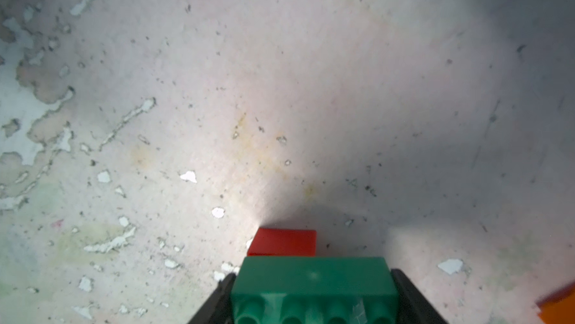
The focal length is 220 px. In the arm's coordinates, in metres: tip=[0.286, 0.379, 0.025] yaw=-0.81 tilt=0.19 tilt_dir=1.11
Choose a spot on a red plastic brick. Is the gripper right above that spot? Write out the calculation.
Red plastic brick: at (283, 242)
Where the gripper would land: (309, 279)
Offset right in the picture ≈ -0.013 m
Offset up in the picture ≈ 0.011 m
Picture right, in the arm's axes = (cos(yaw), sin(yaw)) = (cos(-0.81), sin(-0.81)) = (0.689, -0.724)
Picture up, in the arm's axes = (-sin(yaw), cos(yaw)) = (0.724, 0.689)
Move = offset right × picture right + offset up × picture up = -0.013 × (0.689, -0.724) + 0.011 × (0.724, 0.689) = (-0.001, 0.017) m
Target = tip + move = (0.286, 0.379) + (-0.001, 0.017) = (0.285, 0.396) m
Distance to move = √((-0.001)² + 0.017²) = 0.017 m
Lined up (within 0.02 m)? 0.017 < 0.02, so yes
